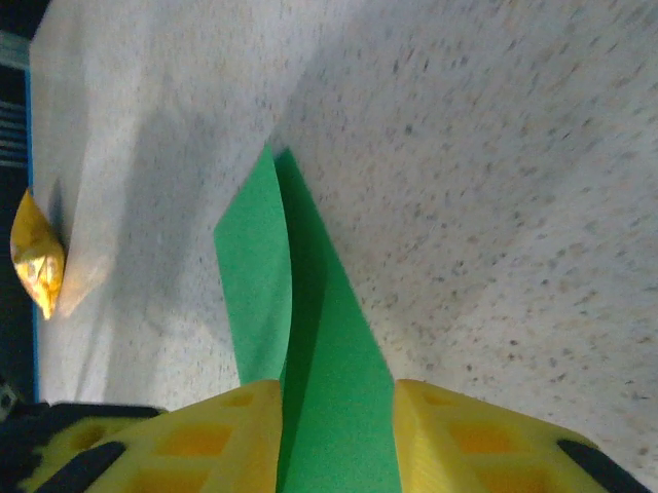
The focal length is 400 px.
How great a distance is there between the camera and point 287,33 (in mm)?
238

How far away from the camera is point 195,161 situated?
1.014ft

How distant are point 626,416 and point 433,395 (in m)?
0.090

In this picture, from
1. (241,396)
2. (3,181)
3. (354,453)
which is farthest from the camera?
(3,181)

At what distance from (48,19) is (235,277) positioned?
2.064ft

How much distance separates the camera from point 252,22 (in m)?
0.262

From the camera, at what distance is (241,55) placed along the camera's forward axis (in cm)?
27.0

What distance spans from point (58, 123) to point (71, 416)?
57.8 centimetres

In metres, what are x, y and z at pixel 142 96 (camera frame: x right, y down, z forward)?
(-0.178, -0.146, 0.378)

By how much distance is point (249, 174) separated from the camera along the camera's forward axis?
10.34 inches

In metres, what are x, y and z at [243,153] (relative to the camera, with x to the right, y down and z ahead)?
(-0.058, -0.065, 0.267)

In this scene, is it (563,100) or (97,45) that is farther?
(97,45)

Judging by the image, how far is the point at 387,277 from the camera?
189 millimetres

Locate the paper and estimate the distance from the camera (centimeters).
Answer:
[309, 298], 22.3 centimeters

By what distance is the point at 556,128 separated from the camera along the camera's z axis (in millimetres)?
141

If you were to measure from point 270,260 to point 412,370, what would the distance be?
108mm

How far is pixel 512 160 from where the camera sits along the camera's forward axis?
0.151 m

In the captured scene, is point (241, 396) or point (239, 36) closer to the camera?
point (241, 396)
